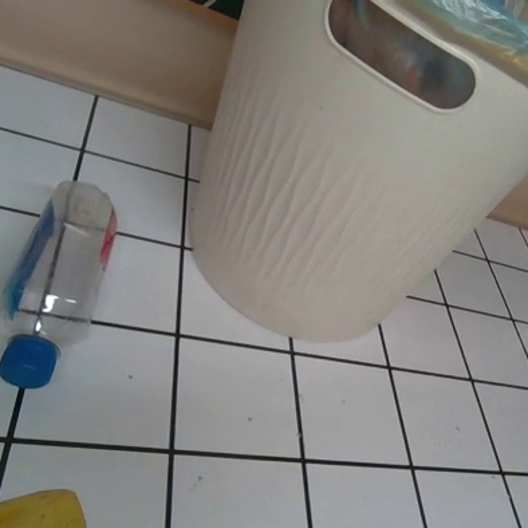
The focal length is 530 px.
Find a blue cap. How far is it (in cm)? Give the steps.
Position in the image: (27, 365)
Endpoints: (20, 386), (37, 336)
Size in pixels = sqrt((37 - 20)^2 + (386 - 336)^2) = 53 px
Physical size ≈ 3.2 cm
Depth = focal length * physical size / size in pixels = 530 * 3.2 / 53 = 32.0 cm
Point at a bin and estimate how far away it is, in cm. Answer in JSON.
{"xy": [346, 177], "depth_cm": 33.6}
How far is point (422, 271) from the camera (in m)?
0.44
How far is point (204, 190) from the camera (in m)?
0.45
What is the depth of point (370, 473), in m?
0.42
